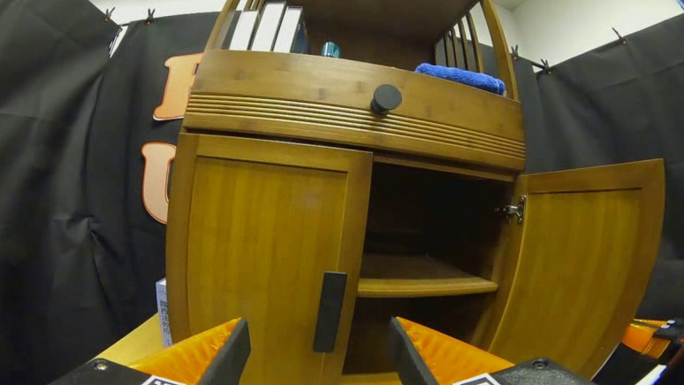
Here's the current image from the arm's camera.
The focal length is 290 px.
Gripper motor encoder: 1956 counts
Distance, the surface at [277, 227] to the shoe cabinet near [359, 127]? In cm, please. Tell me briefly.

Straight line: 19 cm.

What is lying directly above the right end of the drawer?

A rolled or folded blue cloth

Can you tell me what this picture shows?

A gripper with orange and black fingers faces a wooden piece of furniture with a drawer and two doors, set in front of black curtains.

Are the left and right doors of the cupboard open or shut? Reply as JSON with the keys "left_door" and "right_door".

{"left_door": "shut", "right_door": "open"}

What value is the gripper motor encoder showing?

The gripper motor encoder reads 1956 counts.

